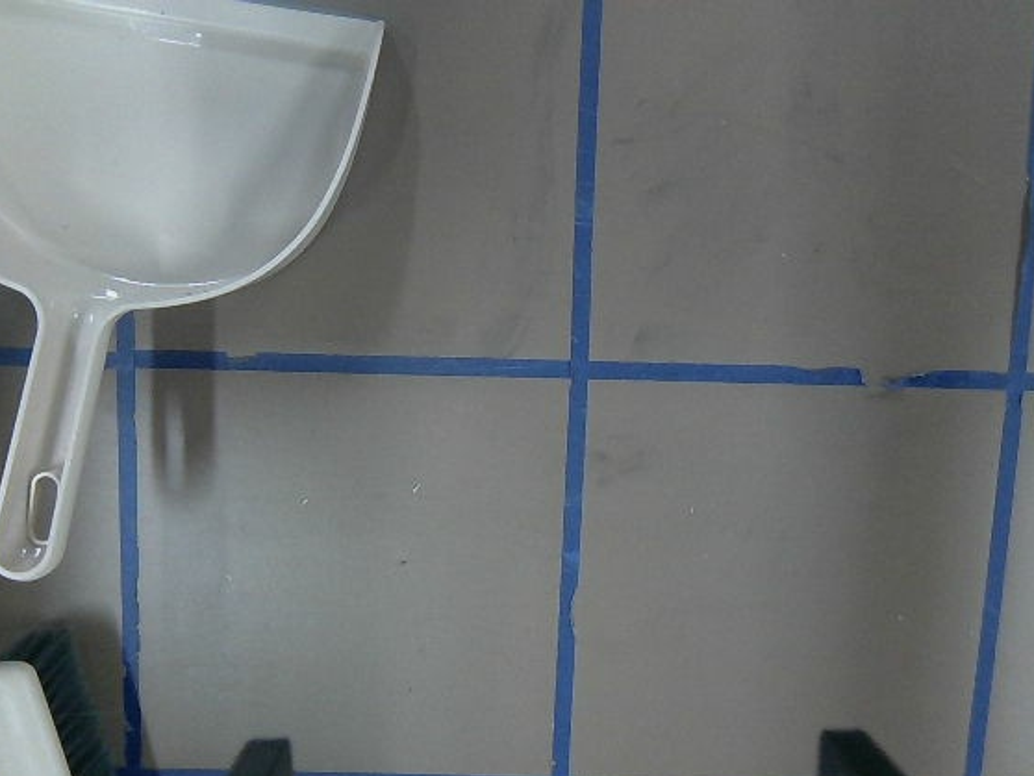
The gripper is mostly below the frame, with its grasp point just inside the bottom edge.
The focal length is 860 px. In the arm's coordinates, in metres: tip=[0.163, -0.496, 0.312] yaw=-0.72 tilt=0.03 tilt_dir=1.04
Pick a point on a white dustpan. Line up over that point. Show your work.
White dustpan: pixel (112, 156)
Where the gripper would land: (517, 514)
Offset right in the image: about -0.208 m
Offset up in the image: about 0.195 m
Image right, in the arm's axes = (cos(yaw), sin(yaw)) = (cos(-0.72), sin(-0.72)) = (0.752, -0.659)
Image up, in the arm's axes = (-sin(yaw), cos(yaw)) = (0.659, 0.752)
Move = offset right * image right + offset up * image up = -0.208 * (0.752, -0.659) + 0.195 * (0.659, 0.752) = (-0.028, 0.284) m
Goal = tip + move = (0.163, -0.496) + (-0.028, 0.284) = (0.135, -0.212) m
Distance to move = sqrt((-0.028)^2 + 0.284^2) = 0.285 m
Lined up to begin with (within 0.02 m)? 0.285 >= 0.02, so no
